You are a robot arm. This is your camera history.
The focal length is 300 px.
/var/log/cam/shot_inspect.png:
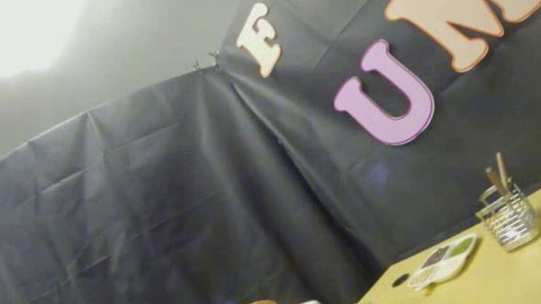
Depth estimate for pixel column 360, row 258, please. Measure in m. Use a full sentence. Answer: Looking through the camera, pixel column 360, row 258 is about 0.96m away.
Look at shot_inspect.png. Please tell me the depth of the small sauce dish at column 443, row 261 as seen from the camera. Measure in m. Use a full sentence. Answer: The camera is separated from the small sauce dish at column 443, row 261 by 0.51m.
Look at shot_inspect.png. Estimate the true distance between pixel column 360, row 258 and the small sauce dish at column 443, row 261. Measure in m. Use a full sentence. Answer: A straight line from pixel column 360, row 258 to the small sauce dish at column 443, row 261 would be 0.48m long.
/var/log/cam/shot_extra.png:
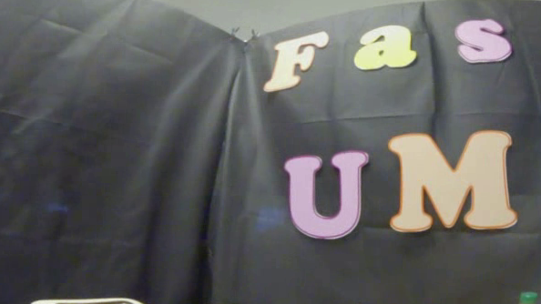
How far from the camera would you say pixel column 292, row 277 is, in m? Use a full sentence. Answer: Pixel column 292, row 277 is at a depth of 0.89m.
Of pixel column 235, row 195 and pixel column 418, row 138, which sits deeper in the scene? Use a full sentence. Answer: Checking pixel column 235, row 195 against pixel column 418, row 138, the farther from the camera turns out to be pixel column 235, row 195.
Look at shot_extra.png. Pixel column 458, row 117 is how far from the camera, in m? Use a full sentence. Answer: The camera depth at pixel column 458, row 117 is 0.75m.
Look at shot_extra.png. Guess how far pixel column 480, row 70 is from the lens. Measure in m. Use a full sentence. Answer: The camera depth at pixel column 480, row 70 is 0.76m.
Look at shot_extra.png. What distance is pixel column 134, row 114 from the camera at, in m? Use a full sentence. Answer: The range from the camera to pixel column 134, row 114 is 1.03m.
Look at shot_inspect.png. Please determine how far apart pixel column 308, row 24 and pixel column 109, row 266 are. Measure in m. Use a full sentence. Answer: The straight-line distance between pixel column 308, row 24 and pixel column 109, row 266 is 1.16m.
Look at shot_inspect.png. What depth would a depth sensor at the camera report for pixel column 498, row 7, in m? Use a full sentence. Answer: Measured from the camera, pixel column 498, row 7 is 0.49m away.
